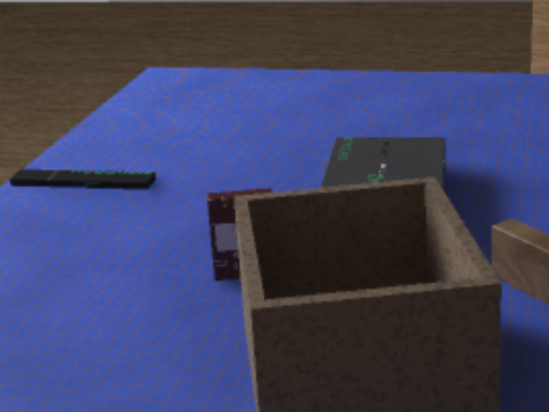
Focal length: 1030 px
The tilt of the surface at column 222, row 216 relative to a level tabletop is 90°.
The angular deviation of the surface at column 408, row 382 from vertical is 0°.
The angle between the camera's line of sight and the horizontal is 24°.
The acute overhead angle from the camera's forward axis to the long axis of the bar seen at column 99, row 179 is 76°.
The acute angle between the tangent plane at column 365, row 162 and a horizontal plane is 0°.
